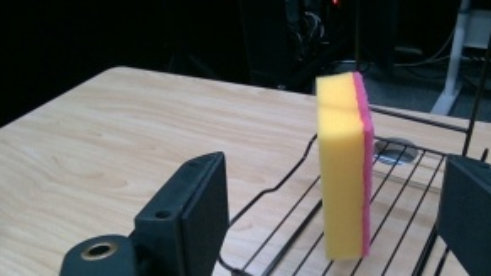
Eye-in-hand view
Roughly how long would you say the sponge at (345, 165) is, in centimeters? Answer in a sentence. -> The object referred to as the sponge at (345, 165) is roughly 12.4 cm long.
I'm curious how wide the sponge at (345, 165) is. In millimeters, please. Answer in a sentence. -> Width-wise, the sponge at (345, 165) comes in at 28 mm.
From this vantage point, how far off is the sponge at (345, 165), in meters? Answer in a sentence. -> The distance between the lens and the sponge at (345, 165) is 0.201 m.
